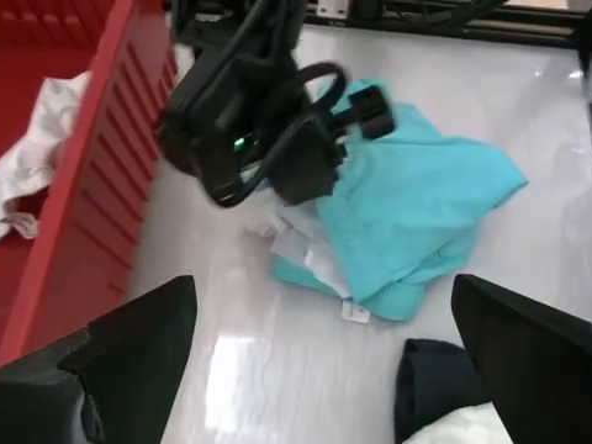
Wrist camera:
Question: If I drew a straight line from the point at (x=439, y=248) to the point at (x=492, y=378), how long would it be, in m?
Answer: Roughly 0.365 m in a straight line.

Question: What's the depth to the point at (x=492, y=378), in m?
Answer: Depth: 0.089 m.

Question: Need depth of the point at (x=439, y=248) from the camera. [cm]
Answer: 43.7 cm from the camera.

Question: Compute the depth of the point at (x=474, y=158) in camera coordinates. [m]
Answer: Roughly 0.430 m from the viewpoint.

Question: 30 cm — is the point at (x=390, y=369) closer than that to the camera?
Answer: No.

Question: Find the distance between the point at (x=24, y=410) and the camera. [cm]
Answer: It's roughly 4.6 cm from the lens.

